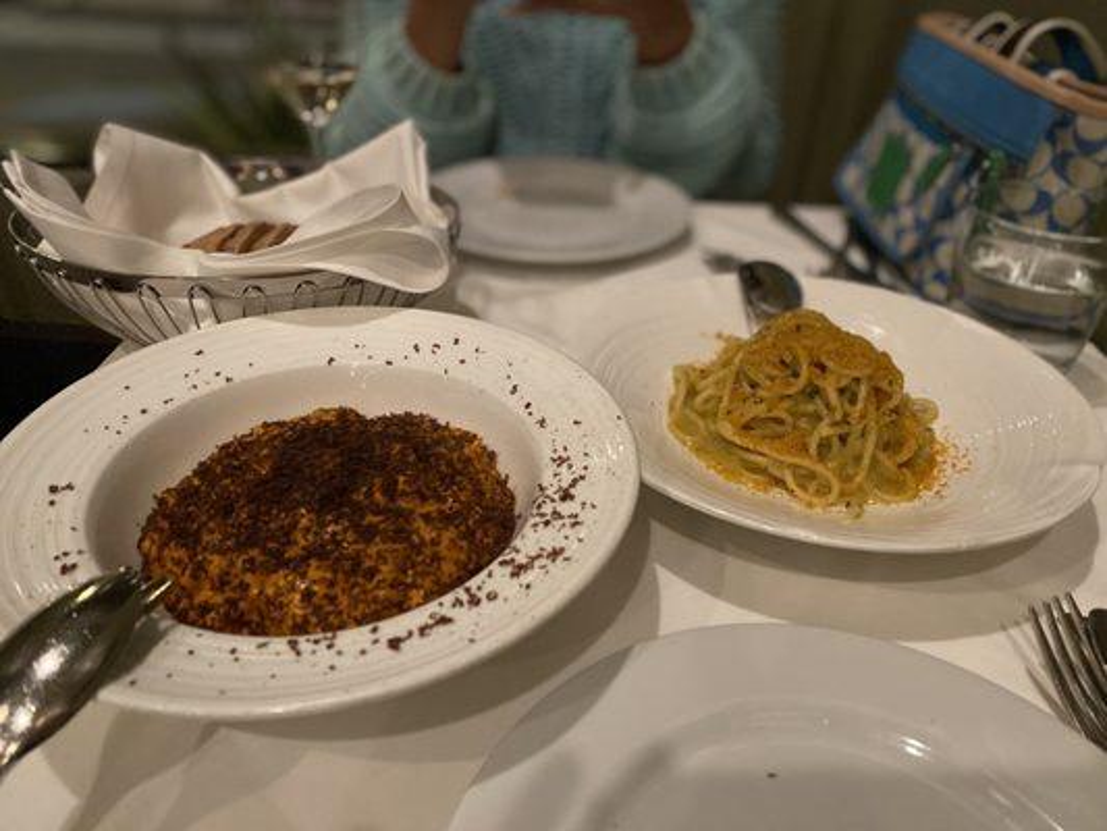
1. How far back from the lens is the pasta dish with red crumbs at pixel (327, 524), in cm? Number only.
47
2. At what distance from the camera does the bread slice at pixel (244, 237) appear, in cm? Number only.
61
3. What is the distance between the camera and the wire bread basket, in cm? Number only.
56
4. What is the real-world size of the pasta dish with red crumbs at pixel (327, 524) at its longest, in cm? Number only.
17
